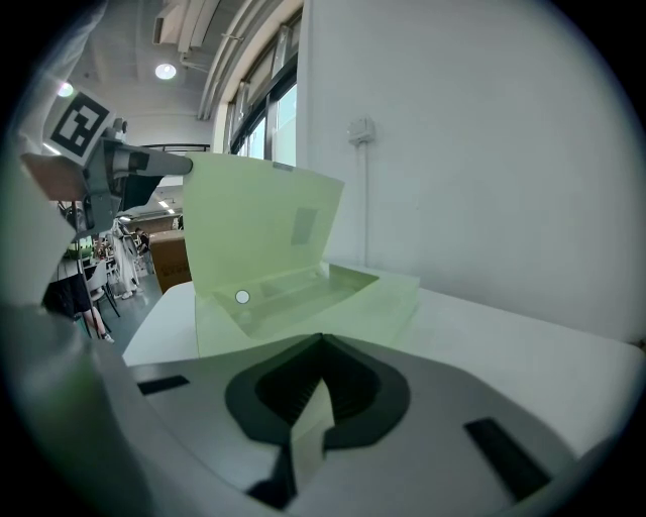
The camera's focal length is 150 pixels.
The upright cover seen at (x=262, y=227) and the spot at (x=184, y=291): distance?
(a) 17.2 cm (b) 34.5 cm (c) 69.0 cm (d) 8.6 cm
(b) 34.5 cm
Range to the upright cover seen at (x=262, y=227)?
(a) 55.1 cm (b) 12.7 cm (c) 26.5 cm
(c) 26.5 cm
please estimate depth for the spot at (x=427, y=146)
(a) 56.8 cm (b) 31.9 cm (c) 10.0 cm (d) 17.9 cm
(b) 31.9 cm
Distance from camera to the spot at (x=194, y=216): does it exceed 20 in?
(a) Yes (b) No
(b) No
